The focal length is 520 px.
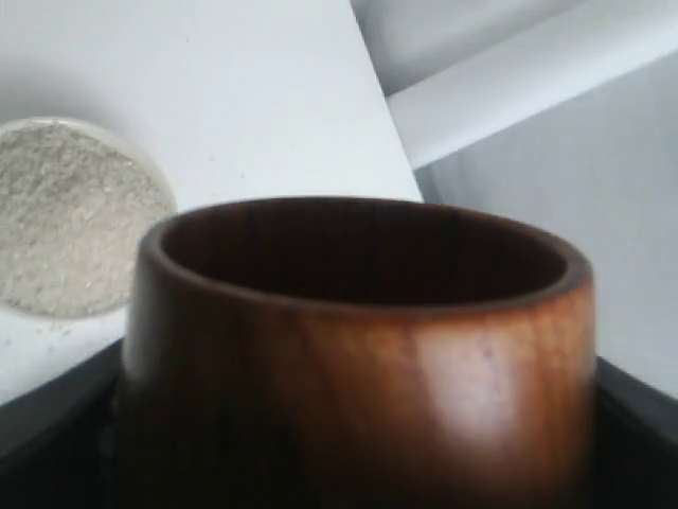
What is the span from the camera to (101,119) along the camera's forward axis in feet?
1.260

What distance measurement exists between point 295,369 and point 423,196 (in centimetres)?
53.1

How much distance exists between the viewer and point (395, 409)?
63mm

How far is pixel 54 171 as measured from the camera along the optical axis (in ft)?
1.052

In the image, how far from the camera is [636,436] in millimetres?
75

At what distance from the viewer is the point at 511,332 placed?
6.7 cm

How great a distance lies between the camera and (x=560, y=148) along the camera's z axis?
1.524 ft

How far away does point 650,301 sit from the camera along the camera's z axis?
1.449 ft

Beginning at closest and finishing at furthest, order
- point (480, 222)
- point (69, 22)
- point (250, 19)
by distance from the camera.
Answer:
point (480, 222), point (69, 22), point (250, 19)

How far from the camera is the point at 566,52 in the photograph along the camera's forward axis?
1.339 feet

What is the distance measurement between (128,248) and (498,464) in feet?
1.011

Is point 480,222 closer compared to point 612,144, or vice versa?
point 480,222

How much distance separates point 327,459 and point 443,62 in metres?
0.508

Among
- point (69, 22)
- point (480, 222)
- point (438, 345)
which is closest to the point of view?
point (438, 345)

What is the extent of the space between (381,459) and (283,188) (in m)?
0.408

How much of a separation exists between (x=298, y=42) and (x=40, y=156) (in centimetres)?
27.7

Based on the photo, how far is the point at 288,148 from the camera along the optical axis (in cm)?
47.5

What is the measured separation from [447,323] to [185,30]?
44.5 centimetres

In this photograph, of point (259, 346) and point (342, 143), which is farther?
point (342, 143)

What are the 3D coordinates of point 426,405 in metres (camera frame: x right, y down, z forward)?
(0.011, 0.021, 0.064)

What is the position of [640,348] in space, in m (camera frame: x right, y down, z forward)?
(0.263, 0.100, 0.459)

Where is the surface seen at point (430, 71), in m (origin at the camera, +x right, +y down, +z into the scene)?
(0.095, -0.166, 0.536)

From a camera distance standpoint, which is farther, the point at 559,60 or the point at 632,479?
the point at 559,60
